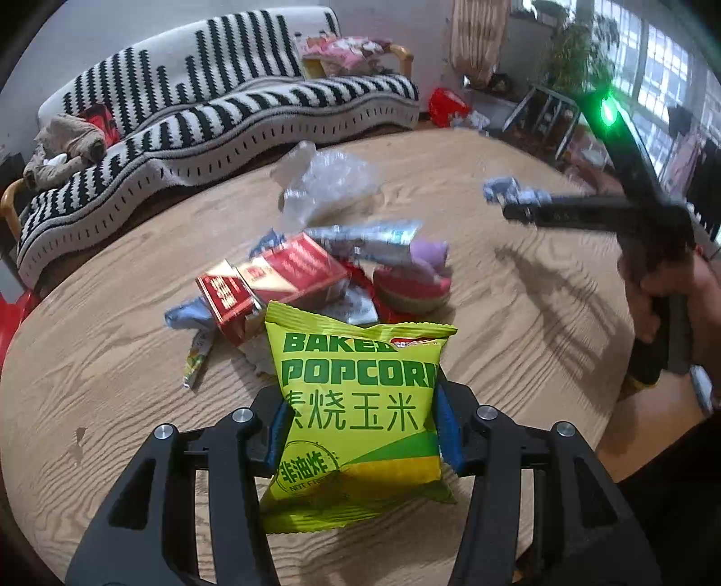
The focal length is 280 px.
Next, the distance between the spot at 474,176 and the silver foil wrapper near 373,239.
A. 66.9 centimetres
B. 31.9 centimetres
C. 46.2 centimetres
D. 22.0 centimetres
B
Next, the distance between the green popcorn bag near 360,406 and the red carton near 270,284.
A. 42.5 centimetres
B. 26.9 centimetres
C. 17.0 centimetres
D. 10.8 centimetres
D
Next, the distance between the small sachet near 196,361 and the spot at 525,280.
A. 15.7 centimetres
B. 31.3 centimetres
B
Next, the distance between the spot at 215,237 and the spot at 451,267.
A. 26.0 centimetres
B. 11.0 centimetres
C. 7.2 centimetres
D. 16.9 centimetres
A
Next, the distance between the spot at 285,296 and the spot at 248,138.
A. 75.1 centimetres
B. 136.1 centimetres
A
